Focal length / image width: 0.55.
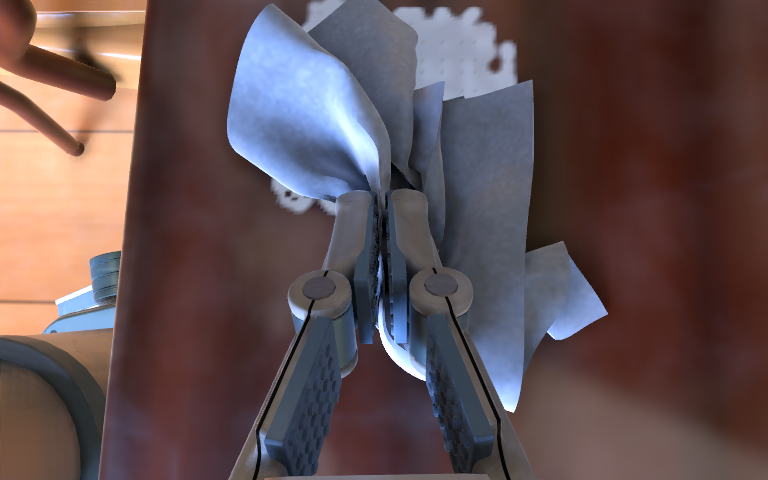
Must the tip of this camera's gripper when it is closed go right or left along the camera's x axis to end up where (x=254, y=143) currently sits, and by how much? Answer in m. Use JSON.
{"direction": "left", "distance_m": 0.043}

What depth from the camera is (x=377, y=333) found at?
0.501ft

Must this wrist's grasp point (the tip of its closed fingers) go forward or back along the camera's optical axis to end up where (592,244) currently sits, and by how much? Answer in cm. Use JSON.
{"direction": "forward", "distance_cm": 1.9}

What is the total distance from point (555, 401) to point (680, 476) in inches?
1.81

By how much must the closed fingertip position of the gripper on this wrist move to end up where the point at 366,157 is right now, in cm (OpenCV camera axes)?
(-0.5, -2.9, 0.8)

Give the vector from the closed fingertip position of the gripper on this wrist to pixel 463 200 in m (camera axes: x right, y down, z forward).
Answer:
(0.029, -0.016, 0.017)

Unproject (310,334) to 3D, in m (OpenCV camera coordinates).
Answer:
(-0.016, 0.020, 0.092)

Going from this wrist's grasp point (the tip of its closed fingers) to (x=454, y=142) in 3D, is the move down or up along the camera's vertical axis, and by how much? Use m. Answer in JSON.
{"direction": "up", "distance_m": 0.037}

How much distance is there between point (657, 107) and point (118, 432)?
0.23 m

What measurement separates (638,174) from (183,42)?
180 millimetres

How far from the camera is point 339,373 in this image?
106mm

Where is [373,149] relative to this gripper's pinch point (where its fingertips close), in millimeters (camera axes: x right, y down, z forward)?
(-3, -30, 0)

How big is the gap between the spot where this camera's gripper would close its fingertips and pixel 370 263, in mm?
23

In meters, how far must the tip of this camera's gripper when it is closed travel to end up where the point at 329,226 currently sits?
0.03

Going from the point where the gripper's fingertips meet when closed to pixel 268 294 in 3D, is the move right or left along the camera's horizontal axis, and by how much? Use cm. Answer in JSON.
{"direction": "left", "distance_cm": 4.1}

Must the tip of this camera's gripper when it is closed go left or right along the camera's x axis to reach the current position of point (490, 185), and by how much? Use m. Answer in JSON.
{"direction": "right", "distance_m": 0.037}

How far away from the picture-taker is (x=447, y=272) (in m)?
0.10

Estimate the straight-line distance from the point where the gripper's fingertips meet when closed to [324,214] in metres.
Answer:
0.03

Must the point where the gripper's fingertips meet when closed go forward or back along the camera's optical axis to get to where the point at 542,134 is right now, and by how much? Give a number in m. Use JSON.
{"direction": "forward", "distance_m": 0.025}

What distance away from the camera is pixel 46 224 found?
0.95 m
